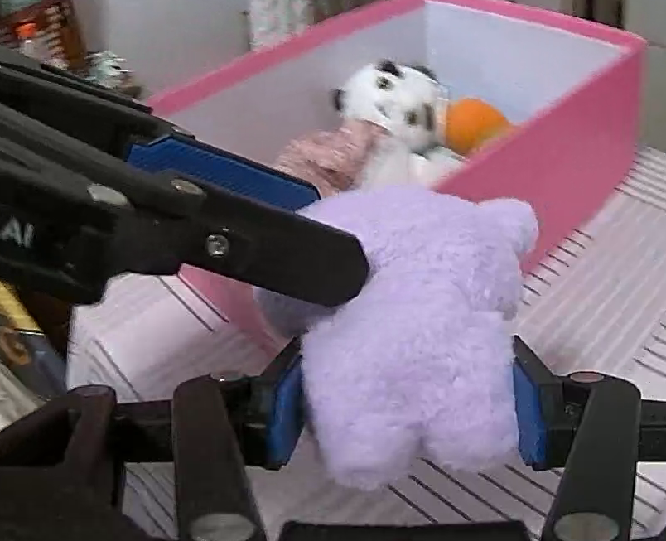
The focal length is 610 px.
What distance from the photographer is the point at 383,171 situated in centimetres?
36.5

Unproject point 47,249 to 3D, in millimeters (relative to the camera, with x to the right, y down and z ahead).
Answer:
(-48, -3, 96)

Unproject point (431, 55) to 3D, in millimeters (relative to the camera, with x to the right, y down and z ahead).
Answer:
(85, -187, 514)

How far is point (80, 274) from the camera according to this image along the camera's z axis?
0.099 metres

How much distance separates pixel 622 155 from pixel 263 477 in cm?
31.5

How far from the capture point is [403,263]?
14.3 centimetres

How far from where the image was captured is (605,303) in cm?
33.5

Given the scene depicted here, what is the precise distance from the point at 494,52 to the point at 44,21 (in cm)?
108.6

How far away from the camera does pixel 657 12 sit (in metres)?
0.914

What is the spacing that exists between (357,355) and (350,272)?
0.066ft

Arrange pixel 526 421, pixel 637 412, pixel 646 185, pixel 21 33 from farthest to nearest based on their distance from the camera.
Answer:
pixel 21 33
pixel 646 185
pixel 526 421
pixel 637 412

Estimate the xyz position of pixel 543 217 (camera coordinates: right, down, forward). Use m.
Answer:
(0.121, -0.030, 0.341)

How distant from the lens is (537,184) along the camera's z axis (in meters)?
0.319

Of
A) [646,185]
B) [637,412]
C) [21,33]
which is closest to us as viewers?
[637,412]

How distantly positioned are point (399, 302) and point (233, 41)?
1650mm

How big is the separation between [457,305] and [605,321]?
230 millimetres

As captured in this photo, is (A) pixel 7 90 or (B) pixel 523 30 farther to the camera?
(B) pixel 523 30

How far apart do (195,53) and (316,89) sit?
4.130 feet

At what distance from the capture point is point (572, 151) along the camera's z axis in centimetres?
33.2

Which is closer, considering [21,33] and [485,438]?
[485,438]

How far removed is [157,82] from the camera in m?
1.545

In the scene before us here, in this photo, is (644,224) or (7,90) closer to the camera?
(7,90)

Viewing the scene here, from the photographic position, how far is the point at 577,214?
377 millimetres
